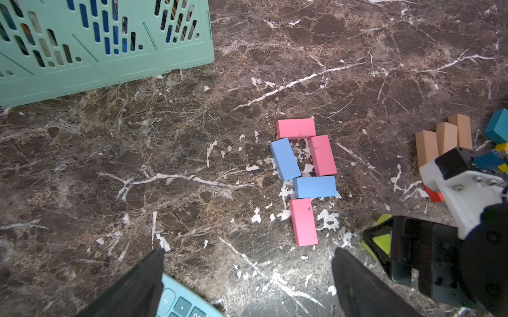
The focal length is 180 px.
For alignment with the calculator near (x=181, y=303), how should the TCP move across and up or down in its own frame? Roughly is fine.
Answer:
Left by 0.08 meters; down by 0.16 meters.
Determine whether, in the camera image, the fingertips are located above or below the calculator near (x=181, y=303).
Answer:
Above.
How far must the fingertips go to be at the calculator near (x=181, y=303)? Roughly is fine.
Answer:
0.19 meters.
